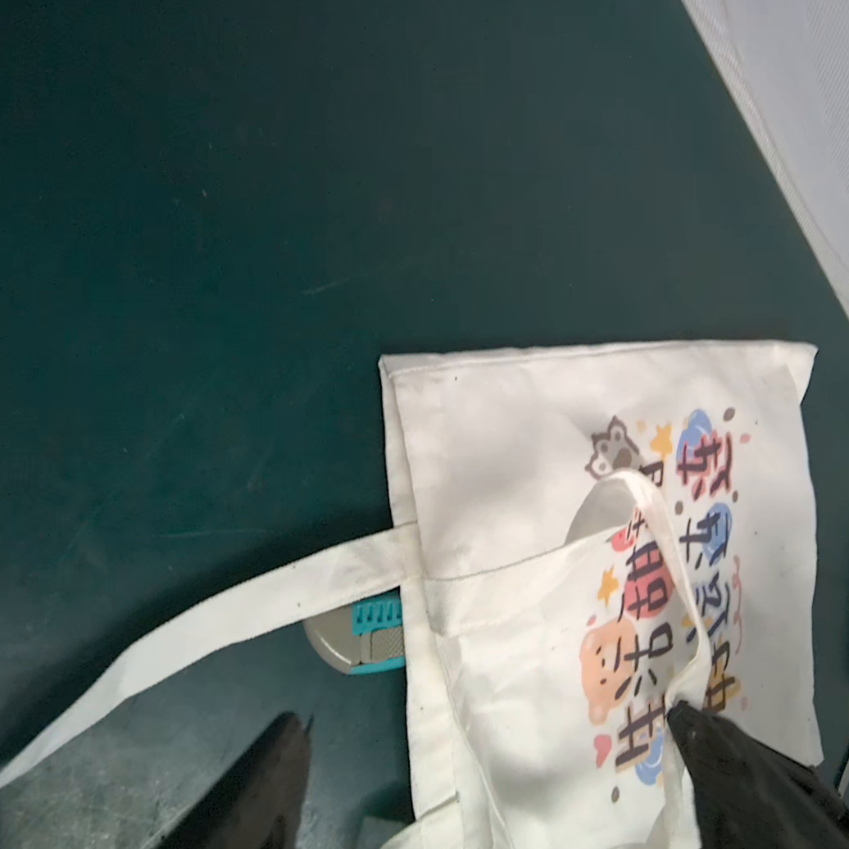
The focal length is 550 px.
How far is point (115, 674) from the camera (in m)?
0.20
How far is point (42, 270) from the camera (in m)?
0.19
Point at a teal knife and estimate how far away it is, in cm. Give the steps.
Position in the image: (373, 638)
Edge pixels: (320, 653), (401, 626)
Apparent size = sqrt((401 - 320)^2 + (653 - 626)^2) = 85 px
True size: about 3.8 cm
Depth = focal length * true size / apparent size = 550 * 3.8 / 85 = 24.6 cm
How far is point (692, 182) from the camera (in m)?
0.38
